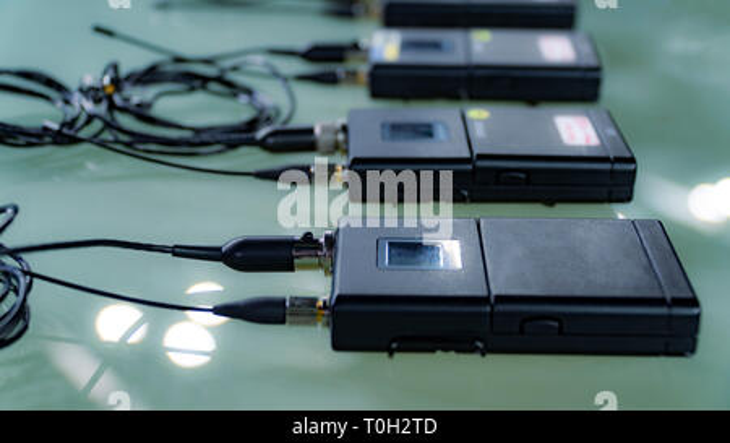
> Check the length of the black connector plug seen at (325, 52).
3.7 centimeters
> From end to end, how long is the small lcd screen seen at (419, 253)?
2.2 centimeters
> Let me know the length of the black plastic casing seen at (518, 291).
9.4 centimeters
